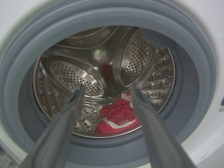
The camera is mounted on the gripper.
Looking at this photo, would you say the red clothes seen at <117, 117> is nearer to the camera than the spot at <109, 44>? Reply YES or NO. YES
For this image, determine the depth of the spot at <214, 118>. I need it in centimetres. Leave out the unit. 22.4
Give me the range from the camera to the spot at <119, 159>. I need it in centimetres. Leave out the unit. 27.6
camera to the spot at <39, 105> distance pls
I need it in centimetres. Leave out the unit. 25.1
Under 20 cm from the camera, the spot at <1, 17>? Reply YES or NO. YES
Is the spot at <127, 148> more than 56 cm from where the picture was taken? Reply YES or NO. NO
